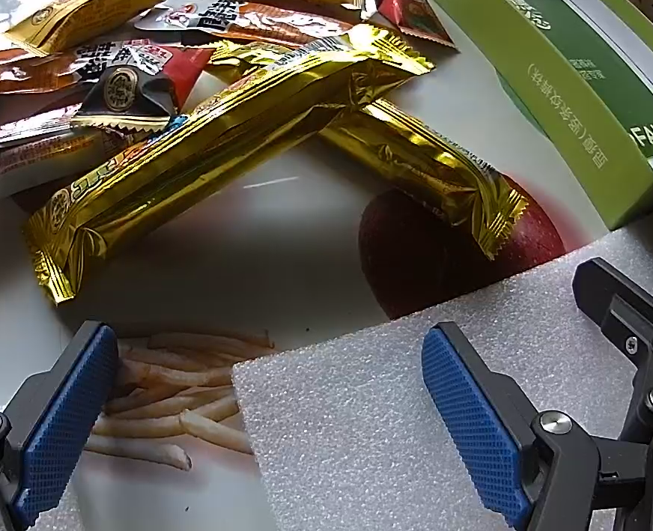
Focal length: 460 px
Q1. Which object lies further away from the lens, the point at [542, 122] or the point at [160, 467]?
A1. The point at [542, 122]

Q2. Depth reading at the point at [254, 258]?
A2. 13.8 cm

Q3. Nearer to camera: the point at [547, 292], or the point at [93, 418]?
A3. The point at [93, 418]

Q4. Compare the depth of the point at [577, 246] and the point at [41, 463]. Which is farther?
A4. The point at [577, 246]

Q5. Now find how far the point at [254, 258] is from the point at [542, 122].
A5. 14.7 cm

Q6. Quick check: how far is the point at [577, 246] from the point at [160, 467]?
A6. 16.3 cm

